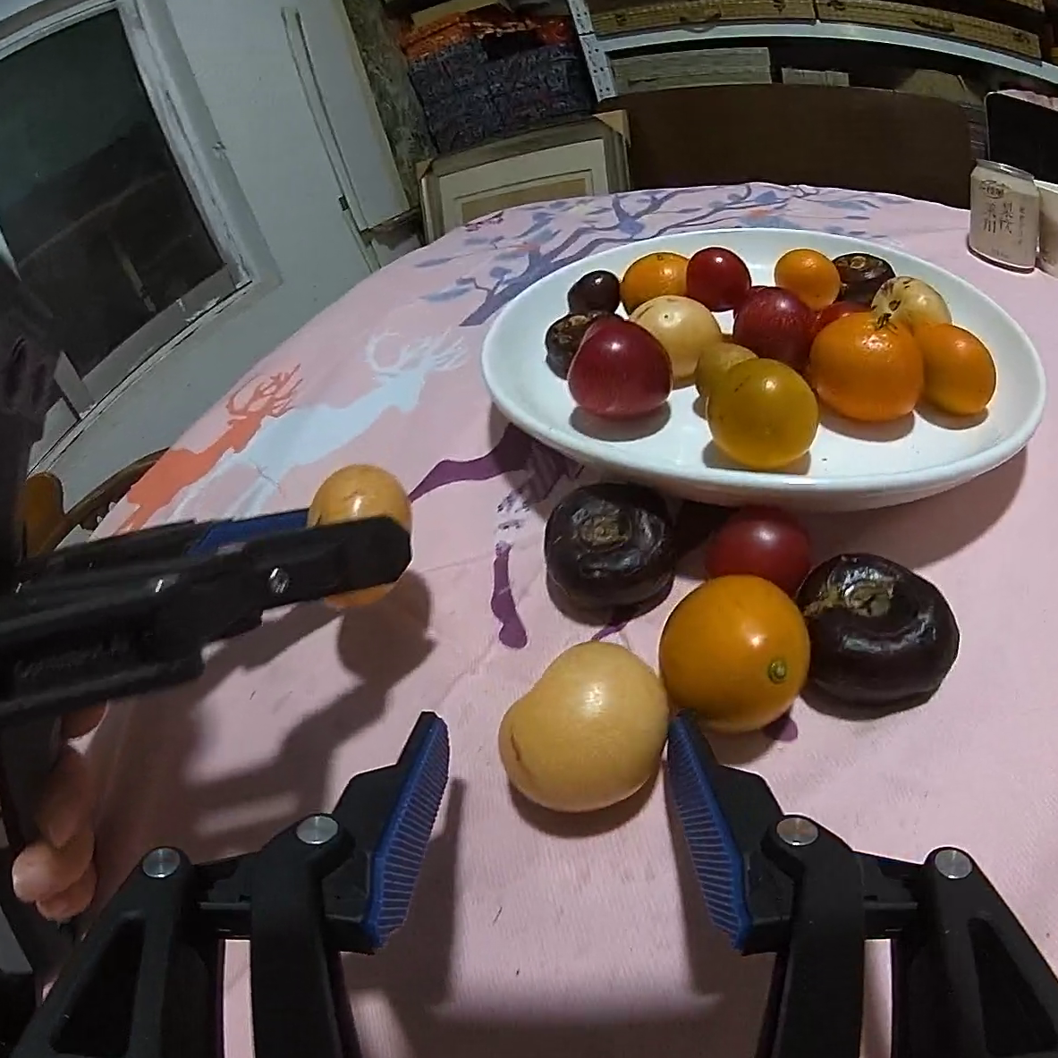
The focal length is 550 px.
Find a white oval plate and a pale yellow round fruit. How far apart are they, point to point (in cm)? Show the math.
White oval plate: at (847, 454), depth ≈ 17.6 cm
Pale yellow round fruit: at (579, 745), depth ≈ 11.2 cm
Difference in the image plane ≈ 12.8 cm
Depth difference = 17.6 - 11.2 = 6.4 cm
Total distance = √(difference in the image plane² + depth difference²) = √(12.8² + 6.4²) = 14.3 cm
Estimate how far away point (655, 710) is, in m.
0.119
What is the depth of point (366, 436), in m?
0.279
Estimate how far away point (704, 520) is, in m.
0.180
